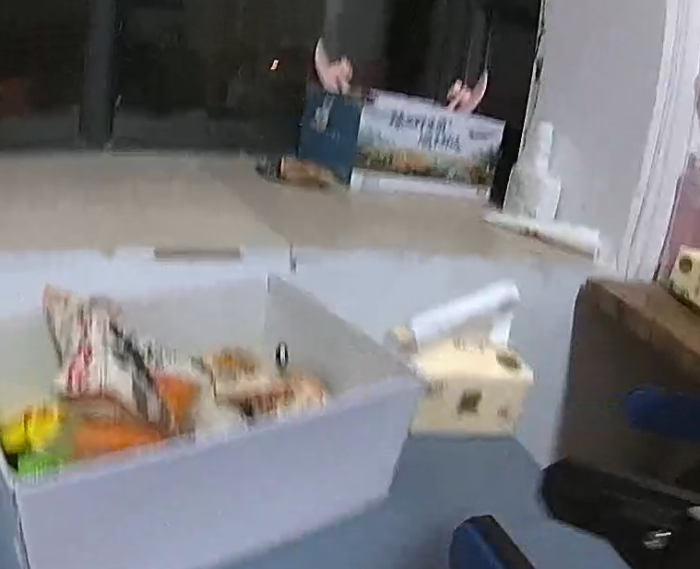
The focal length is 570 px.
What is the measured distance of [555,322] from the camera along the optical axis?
0.806 metres

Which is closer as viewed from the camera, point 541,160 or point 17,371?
point 17,371

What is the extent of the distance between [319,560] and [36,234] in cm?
41.0

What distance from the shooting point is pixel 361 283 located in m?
0.631

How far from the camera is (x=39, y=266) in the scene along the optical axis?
46.7 centimetres

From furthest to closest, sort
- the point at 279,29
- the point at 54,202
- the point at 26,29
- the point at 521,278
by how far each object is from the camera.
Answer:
the point at 279,29
the point at 26,29
the point at 521,278
the point at 54,202

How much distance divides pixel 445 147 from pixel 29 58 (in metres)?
0.752

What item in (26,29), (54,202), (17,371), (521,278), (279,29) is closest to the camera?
(17,371)

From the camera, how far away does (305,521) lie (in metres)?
0.380

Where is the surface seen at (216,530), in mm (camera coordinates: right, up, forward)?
(-79, -152, 320)

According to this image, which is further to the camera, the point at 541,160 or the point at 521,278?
the point at 541,160

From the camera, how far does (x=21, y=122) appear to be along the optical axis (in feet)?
2.872

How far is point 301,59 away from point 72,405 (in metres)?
0.933

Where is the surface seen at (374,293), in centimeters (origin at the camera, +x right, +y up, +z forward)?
(2.8, -1.0, 64.4)

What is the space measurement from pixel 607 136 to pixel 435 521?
2.250 feet

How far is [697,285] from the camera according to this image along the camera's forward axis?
0.762m

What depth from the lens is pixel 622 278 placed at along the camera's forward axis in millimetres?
838

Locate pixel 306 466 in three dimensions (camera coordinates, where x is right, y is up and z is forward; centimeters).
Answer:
(-2.6, -11.6, 35.1)

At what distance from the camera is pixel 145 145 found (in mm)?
1002

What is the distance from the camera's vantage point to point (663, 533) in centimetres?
11.2

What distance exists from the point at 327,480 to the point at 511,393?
243 mm

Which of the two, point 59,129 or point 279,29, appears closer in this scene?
point 59,129

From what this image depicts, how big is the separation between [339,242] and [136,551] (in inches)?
16.68
